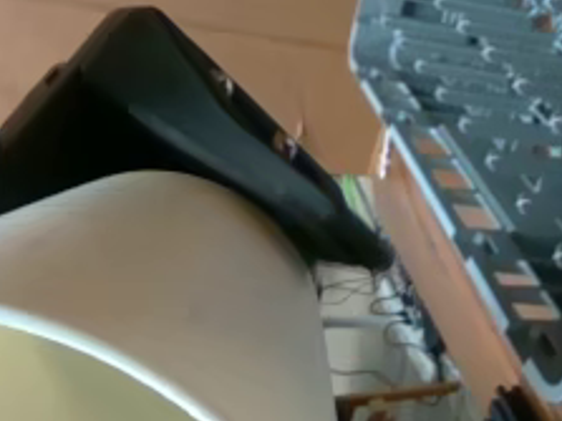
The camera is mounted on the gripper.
Query: Taking depth into account, what's the distance between point <326, 220> and point <535, 124>? Tell me briefly.
Result: The actual distance between point <326, 220> and point <535, 124> is close to 45.0 centimetres.
Query: Taking 50 centimetres as the threshold, is point <419, 167> beyond it from the camera? Answer yes or no.
Result: Yes.
Query: Is point <535, 124> further back in the scene than point <434, 263>? Answer yes or no.
Result: No.
Query: Estimate the real-world distance between point <422, 69> and point <240, 180>. Tell me briefly.
Result: As the crow flies, point <422, 69> to point <240, 180> is 51.9 centimetres.
